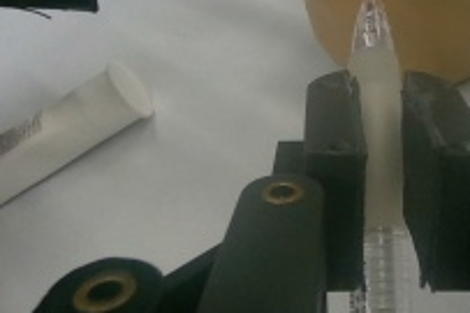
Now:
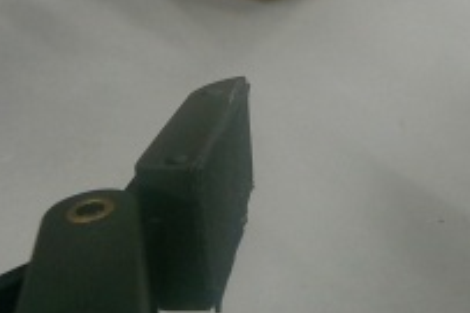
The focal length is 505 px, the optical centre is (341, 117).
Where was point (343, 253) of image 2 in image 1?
out of view
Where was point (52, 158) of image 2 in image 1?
hidden
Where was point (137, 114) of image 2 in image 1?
hidden
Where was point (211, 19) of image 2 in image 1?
hidden
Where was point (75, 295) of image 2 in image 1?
on the gripper
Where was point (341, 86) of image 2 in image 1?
out of view
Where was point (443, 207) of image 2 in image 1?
out of view
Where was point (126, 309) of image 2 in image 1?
on the gripper
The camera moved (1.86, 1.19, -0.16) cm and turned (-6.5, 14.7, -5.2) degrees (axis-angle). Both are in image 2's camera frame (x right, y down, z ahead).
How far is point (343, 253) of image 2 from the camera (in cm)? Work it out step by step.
In image 1: out of view, so can't triangulate
Estimated depth ≈ 13.2 cm
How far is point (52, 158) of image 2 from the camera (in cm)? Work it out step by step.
In image 1: hidden, so can't triangulate
Estimated depth ≈ 15.1 cm
